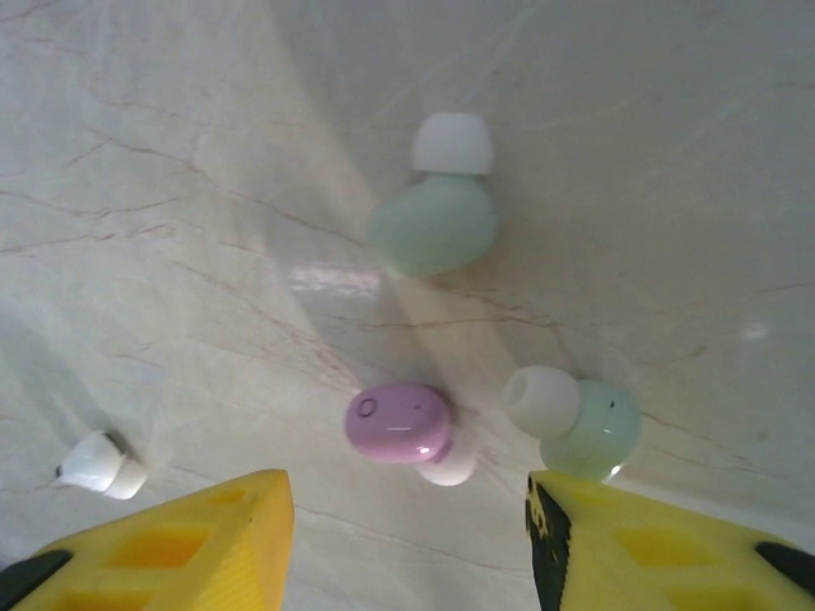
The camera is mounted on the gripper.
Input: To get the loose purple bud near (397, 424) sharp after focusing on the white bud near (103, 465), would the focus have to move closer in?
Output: yes
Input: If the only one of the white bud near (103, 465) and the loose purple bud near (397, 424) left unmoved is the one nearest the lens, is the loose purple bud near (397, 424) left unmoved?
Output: yes
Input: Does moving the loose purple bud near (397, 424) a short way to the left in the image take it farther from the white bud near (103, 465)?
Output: no
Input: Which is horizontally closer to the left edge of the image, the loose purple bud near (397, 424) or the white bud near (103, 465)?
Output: the white bud
